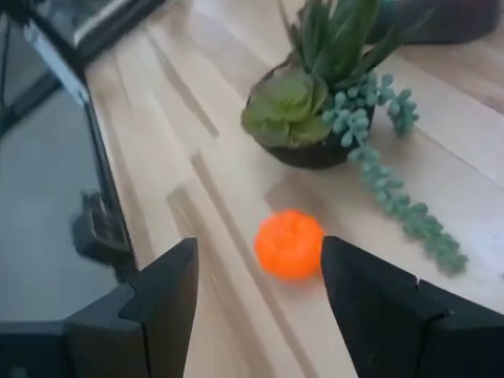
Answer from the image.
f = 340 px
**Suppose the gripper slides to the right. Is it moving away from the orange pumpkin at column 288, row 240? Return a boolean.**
false

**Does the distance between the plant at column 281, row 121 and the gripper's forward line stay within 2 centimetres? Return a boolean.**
false

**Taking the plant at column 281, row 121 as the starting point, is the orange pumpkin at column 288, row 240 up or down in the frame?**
down

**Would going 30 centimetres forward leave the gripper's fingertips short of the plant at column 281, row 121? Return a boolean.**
false

